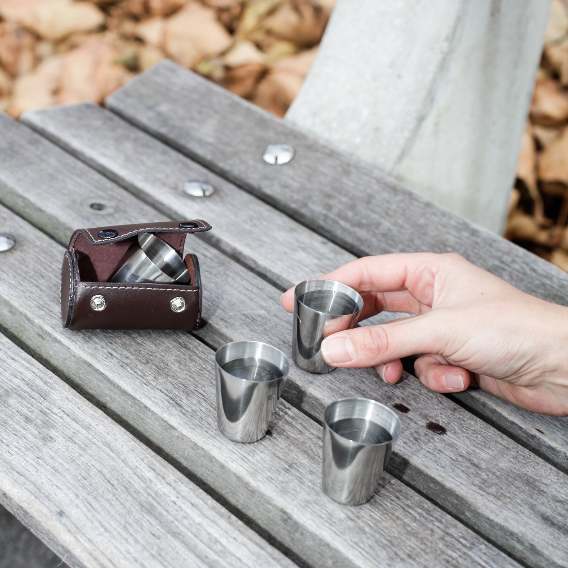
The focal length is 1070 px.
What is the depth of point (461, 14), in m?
0.747
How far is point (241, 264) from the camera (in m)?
0.652
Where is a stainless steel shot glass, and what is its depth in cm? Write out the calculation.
Location: (356, 447)
Edges: (344, 503), (367, 398)
Size in pixels = sqrt((367 - 344)**2 + (503 - 398)**2) = 107 px
True size ~ 4.9 cm
Distance = focal length * true size / size in pixels = 1070 * 4.9 / 107 = 49.0 cm
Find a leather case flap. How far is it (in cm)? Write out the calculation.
Location: (124, 244)
Edges: (77, 256), (209, 224)
Size in pixels = sqrt((209 - 77)**2 + (256 - 224)**2) = 136 px
True size ~ 7.2 cm
Distance = focal length * true size / size in pixels = 1070 * 7.2 / 136 = 56.6 cm
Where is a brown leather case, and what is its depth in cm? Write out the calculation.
Location: (125, 296)
Edges: (61, 281), (200, 280)
Size in pixels = sqrt((200 - 61)**2 + (281 - 280)**2) = 139 px
True size ~ 7.2 cm
Distance = focal length * true size / size in pixels = 1070 * 7.2 / 139 = 55.4 cm
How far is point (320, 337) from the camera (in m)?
0.546
